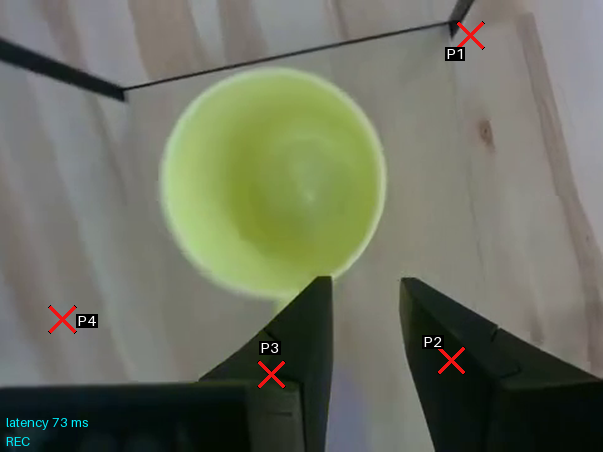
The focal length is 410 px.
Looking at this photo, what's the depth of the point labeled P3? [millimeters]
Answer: 60
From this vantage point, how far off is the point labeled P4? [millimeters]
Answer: 338
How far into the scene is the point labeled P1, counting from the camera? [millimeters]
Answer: 262
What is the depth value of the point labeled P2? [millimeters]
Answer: 74
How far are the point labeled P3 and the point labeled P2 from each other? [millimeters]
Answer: 35
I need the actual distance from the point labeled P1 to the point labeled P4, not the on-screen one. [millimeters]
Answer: 370
